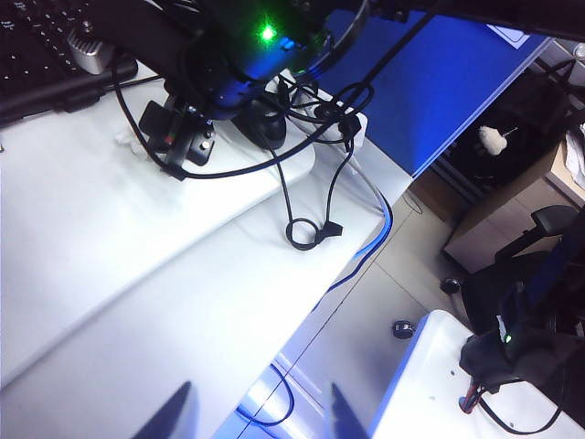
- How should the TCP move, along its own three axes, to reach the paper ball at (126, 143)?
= 0.170 m left; 0.057 m down; 0.341 m forward.
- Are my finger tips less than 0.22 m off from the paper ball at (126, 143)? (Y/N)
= N.
